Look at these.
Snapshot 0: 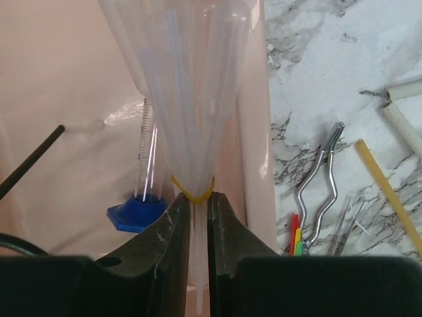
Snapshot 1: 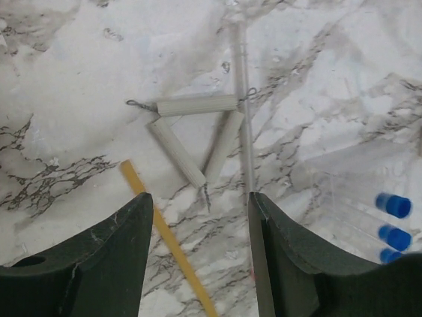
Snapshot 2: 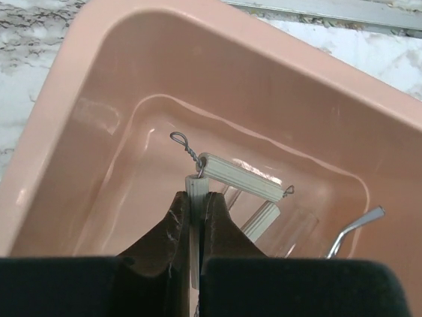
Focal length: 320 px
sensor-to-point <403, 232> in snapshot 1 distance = 19.9 centimetres
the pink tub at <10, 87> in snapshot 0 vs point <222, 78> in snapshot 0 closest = point <222, 78> in snapshot 0
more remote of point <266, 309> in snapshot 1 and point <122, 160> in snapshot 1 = point <122, 160> in snapshot 1
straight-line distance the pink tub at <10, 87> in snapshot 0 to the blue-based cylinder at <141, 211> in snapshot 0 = 13.7 centimetres
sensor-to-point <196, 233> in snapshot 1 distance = 24.7 centimetres
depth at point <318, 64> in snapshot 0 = 24.8 centimetres
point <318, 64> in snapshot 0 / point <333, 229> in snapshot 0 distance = 14.4 centimetres
